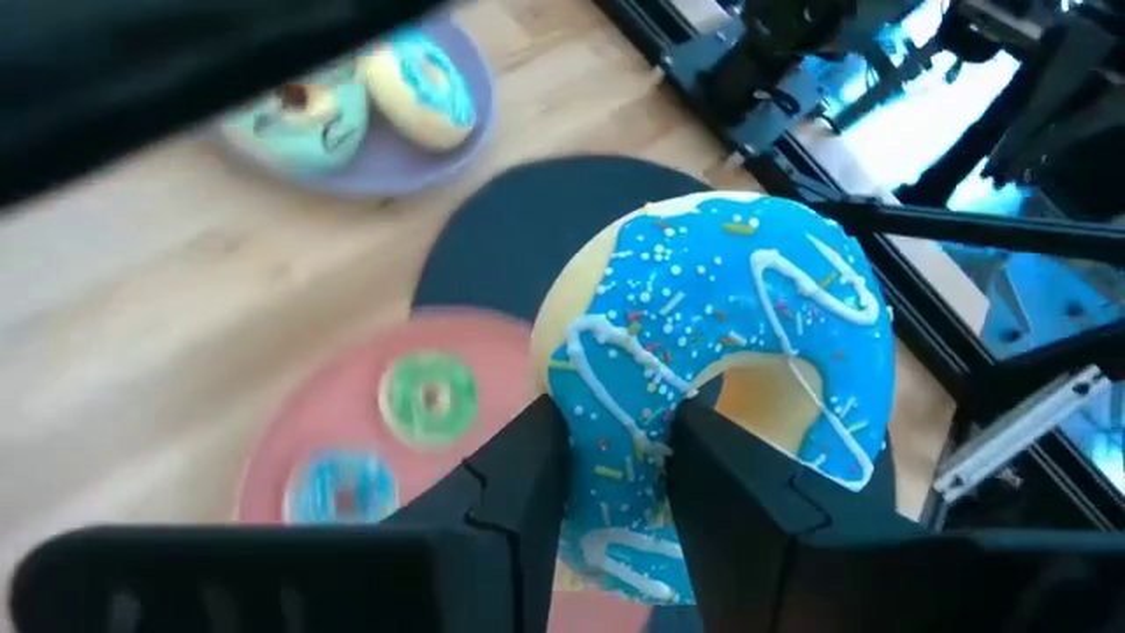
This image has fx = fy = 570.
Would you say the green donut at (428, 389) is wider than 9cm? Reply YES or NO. NO.
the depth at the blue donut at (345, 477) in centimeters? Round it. 25cm.
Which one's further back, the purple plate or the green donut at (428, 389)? The purple plate.
